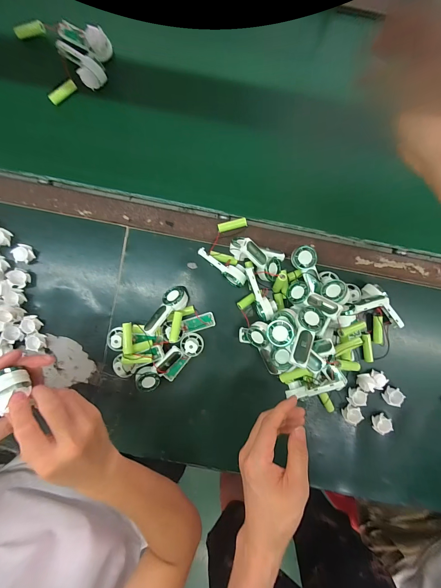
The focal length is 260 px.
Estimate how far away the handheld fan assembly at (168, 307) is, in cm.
43.9
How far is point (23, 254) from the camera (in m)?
0.440
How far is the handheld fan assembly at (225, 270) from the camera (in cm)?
44.8
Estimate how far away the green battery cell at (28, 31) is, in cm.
45.0
